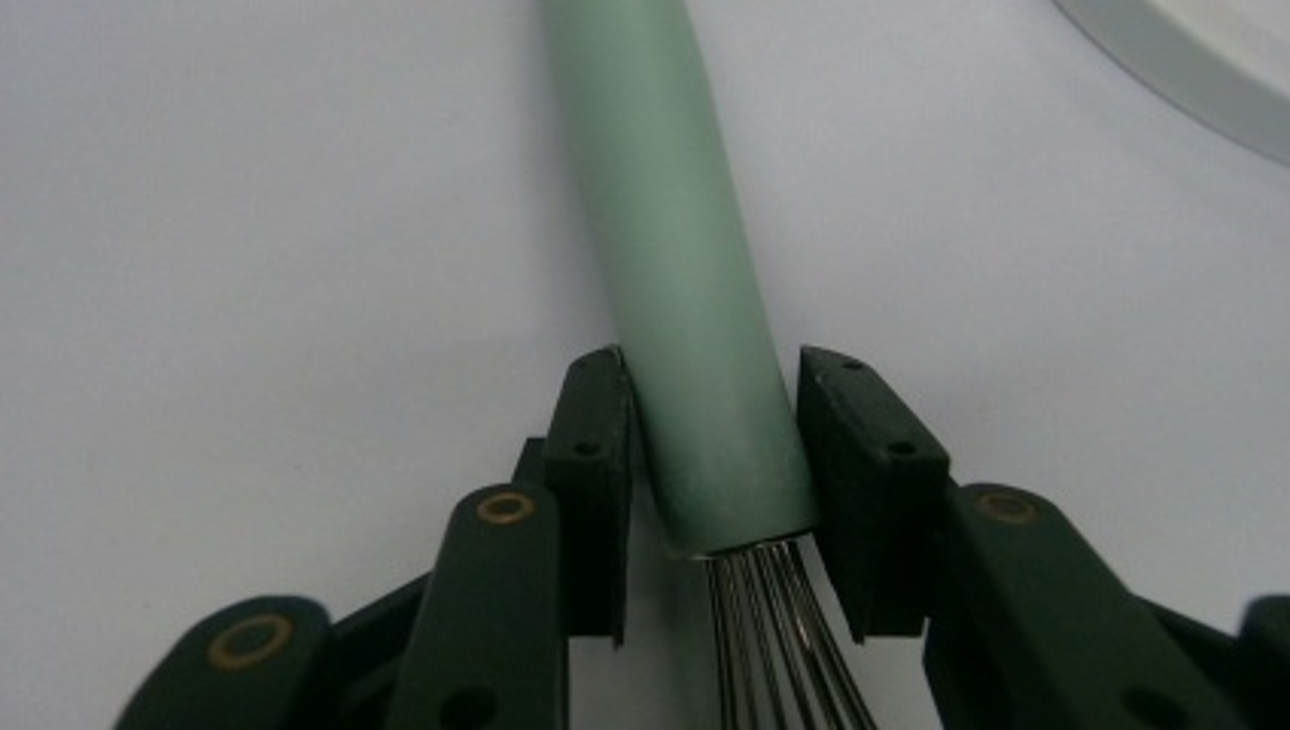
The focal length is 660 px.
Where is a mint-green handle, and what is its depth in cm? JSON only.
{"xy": [728, 460], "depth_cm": 8.0}
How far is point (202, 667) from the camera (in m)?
0.05
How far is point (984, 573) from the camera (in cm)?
5.9
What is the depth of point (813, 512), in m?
0.08
